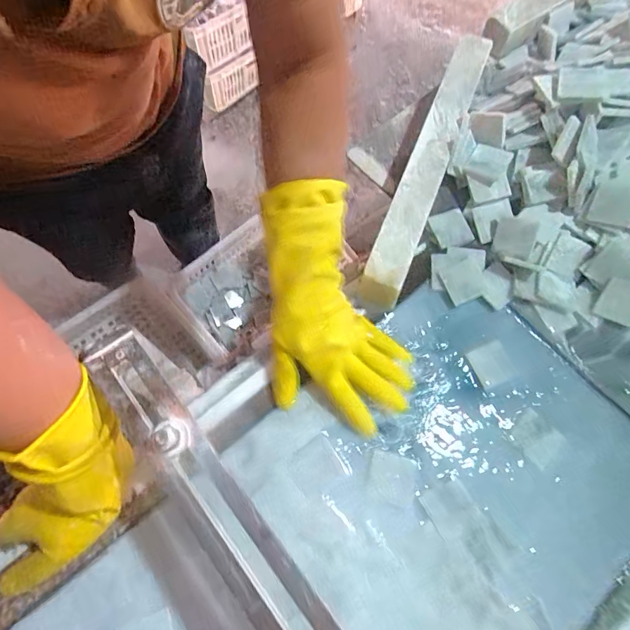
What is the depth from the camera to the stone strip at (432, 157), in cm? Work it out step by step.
Edges: (481, 39), (369, 310)
Actual size across the view ≈ 39.6 cm
Size in pixels = √((481 − 369)² + (310 − 39)²) = 293 px
Focal length ≈ 410 px
Distance from the camera = focal length × actual size / size in pixels = 410 × 39.6 / 293 = 55.4 cm
